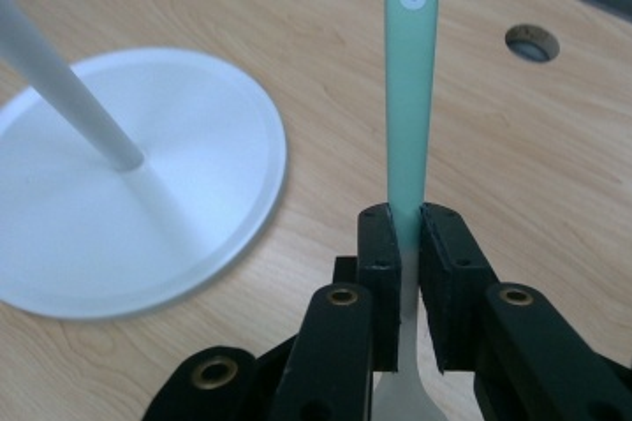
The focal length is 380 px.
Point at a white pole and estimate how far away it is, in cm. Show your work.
Position in the image: (27, 51)
Edges: (48, 101), (77, 77)
Apparent span = sqrt((77 - 48)**2 + (101 - 77)**2) = 38 px
True span ~ 1.7 cm
Depth = focal length * true span / apparent span = 380 * 1.7 / 38 = 17.0 cm
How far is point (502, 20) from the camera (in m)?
0.361
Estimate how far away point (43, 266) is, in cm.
22.6
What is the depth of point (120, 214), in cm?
24.3
